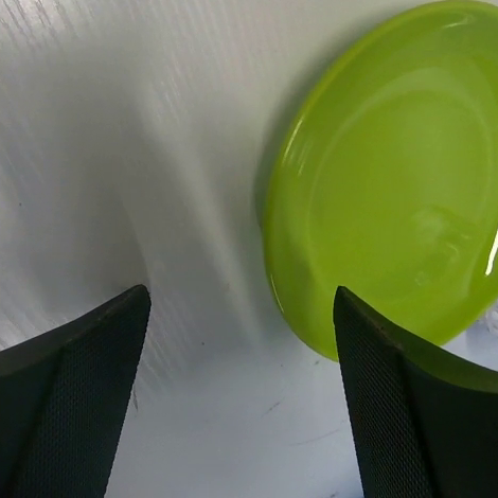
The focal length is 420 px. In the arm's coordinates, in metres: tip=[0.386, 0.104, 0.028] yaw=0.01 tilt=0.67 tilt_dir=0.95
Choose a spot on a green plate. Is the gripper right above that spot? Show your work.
Green plate: at (416, 172)
Spot straight below the gripper: (222, 276)
Gap right in the image ≈ 0.087 m
Gap up in the image ≈ 0.036 m
Image right, in the arm's axes = (cos(yaw), sin(yaw)) = (cos(0.01), sin(0.01)) = (1.000, 0.010)
Image up, in the arm's axes = (-sin(yaw), cos(yaw)) = (-0.010, 1.000)
Move = gap right · image right + gap up · image up = 0.087 · (1.000, 0.010) + 0.036 · (-0.010, 1.000) = (0.087, 0.037) m
New position = tip + move = (0.386, 0.104) + (0.087, 0.037) = (0.473, 0.141) m
Distance to move = √(0.087² + 0.037²) = 0.095 m
Lined up (within 0.02 m)? 0.095 ≥ 0.02, so no
